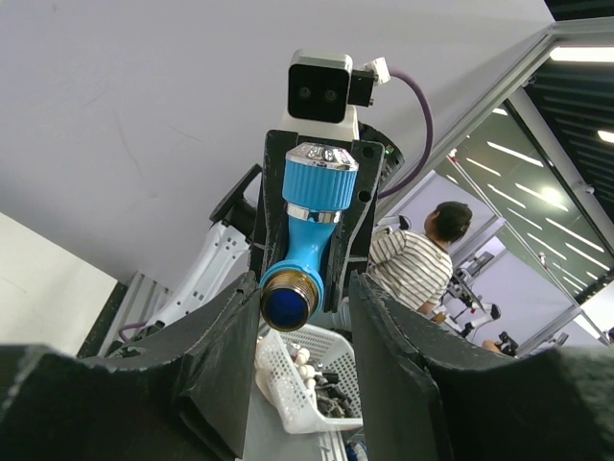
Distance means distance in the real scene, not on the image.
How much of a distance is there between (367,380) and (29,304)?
2.065 feet

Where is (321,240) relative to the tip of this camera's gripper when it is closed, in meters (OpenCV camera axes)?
(0.008, -0.015, 0.045)

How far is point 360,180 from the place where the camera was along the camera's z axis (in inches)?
9.19

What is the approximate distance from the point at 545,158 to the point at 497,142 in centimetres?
62.6

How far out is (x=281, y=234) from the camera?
0.203 m

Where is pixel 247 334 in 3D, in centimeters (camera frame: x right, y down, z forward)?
(-2.0, 3.2, 12.3)

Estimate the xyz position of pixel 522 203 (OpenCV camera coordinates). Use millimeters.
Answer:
(2488, -390, 4353)

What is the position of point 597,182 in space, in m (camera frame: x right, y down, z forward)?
(3.135, -0.582, 4.047)

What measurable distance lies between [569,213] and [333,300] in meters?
5.317

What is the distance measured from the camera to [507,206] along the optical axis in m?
4.357

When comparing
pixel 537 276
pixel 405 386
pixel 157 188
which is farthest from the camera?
pixel 537 276

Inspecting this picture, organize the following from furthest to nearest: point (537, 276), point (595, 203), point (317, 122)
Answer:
1. point (595, 203)
2. point (537, 276)
3. point (317, 122)

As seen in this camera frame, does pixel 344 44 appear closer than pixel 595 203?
Yes

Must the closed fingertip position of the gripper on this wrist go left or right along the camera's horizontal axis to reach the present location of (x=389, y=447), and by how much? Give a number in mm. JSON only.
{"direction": "right", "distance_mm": 20}

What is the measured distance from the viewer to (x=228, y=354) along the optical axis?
9.4 centimetres

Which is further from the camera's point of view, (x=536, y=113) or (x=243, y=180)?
(x=536, y=113)

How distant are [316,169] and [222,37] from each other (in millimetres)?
549

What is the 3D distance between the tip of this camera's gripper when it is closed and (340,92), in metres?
0.156

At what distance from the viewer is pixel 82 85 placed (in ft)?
2.017

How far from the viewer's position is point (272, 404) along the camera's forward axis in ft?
2.650

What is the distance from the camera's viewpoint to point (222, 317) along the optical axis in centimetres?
9.6

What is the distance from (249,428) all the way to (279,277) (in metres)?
0.664

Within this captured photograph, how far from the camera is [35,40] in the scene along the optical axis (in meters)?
0.574

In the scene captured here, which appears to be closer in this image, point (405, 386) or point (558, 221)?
point (405, 386)

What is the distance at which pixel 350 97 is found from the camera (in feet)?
0.860

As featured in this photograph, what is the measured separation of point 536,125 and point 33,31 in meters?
4.461

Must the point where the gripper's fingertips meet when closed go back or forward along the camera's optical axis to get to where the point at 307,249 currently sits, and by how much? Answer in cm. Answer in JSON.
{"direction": "forward", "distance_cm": 4.0}
